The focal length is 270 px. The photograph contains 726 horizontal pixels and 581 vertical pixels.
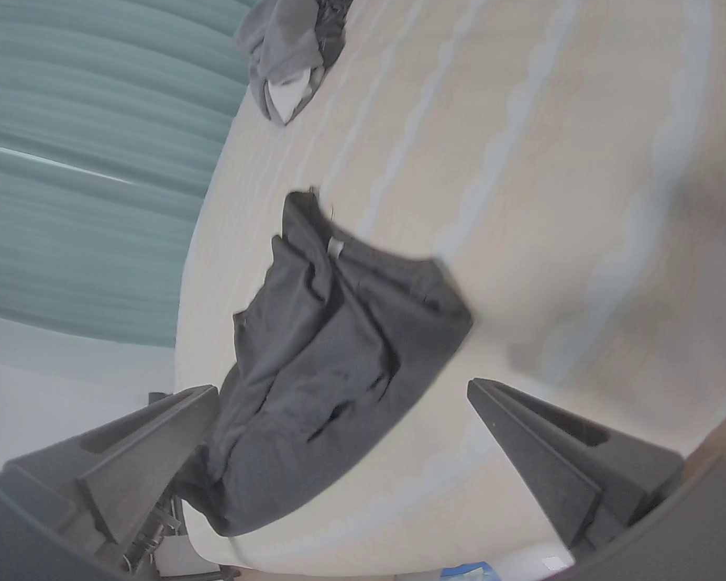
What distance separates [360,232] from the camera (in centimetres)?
20.3

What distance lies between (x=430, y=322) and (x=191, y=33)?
169.9 centimetres

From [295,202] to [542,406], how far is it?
240mm

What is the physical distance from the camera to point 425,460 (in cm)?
13.3

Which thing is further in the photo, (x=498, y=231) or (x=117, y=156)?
(x=117, y=156)

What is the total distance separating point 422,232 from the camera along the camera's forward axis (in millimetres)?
157

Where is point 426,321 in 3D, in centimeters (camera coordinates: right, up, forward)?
(3.2, -1.6, 13.6)

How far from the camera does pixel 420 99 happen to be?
0.541 ft

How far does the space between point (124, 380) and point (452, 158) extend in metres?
2.81

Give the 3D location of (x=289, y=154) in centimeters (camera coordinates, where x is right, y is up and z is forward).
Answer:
(-10.0, 18.7, 33.8)

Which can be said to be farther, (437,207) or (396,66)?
(396,66)

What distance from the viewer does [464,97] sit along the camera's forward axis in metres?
0.14

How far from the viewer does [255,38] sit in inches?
10.77

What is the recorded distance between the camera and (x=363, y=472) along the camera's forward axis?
0.16 metres

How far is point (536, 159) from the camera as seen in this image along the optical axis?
10.6cm

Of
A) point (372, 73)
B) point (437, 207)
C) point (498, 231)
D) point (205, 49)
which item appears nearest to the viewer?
point (498, 231)

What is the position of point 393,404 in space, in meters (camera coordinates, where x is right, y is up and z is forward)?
(0.017, -0.063, 0.148)

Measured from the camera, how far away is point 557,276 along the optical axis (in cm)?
9.9

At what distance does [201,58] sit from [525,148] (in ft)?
5.43

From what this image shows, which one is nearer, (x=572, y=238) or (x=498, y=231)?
(x=572, y=238)

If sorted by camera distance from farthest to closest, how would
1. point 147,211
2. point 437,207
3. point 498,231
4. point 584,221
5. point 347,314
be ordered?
point 147,211 → point 347,314 → point 437,207 → point 498,231 → point 584,221

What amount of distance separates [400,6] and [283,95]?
0.675ft

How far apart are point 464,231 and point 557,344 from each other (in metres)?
0.07
